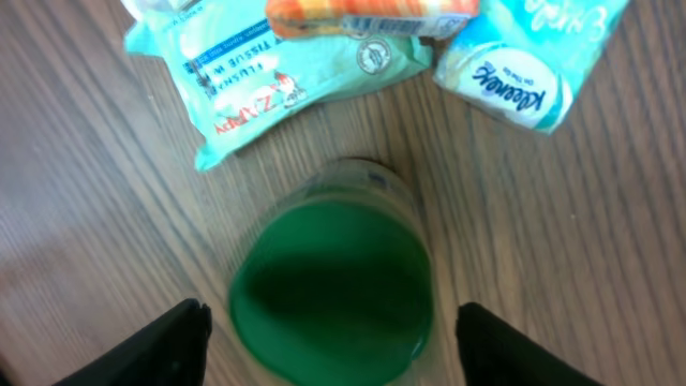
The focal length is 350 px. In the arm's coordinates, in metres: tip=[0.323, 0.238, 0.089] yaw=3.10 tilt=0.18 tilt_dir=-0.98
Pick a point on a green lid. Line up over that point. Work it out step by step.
Green lid: at (332, 309)
Spot straight below the gripper: (339, 319)
Gap right in the picture: about -0.002 m
Gap up in the picture: about 0.004 m
Picture right, in the arm's axes = (cos(yaw), sin(yaw)) = (cos(3.10), sin(3.10)) = (-0.999, 0.042)
Picture up, in the arm's axes = (-sin(yaw), cos(yaw)) = (-0.042, -0.999)
Move = gap right * picture right + gap up * picture up = -0.002 * (-0.999, 0.042) + 0.004 * (-0.042, -0.999) = (0.002, -0.004) m
New position = tip + move = (0.323, 0.238) + (0.002, -0.004) = (0.325, 0.234) m
Distance to move = sqrt(0.002^2 + (-0.004)^2) = 0.004 m
Lined up already (within 0.02 m)? 0.004 < 0.02, so yes
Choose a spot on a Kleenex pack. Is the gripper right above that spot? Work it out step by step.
Kleenex pack: at (518, 62)
Spot straight below the gripper: (339, 319)
Gap right in the picture: about 0.060 m
Gap up in the picture: about 0.072 m
Picture right, in the arm's axes = (cos(yaw), sin(yaw)) = (cos(3.10), sin(3.10)) = (-0.999, 0.042)
Picture up, in the arm's axes = (-sin(yaw), cos(yaw)) = (-0.042, -0.999)
Move = gap right * picture right + gap up * picture up = 0.060 * (-0.999, 0.042) + 0.072 * (-0.042, -0.999) = (-0.063, -0.069) m
New position = tip + move = (0.323, 0.238) + (-0.063, -0.069) = (0.260, 0.169) m
Distance to move = sqrt((-0.063)^2 + (-0.069)^2) = 0.093 m
Lined up (within 0.02 m)? 0.093 >= 0.02, so no
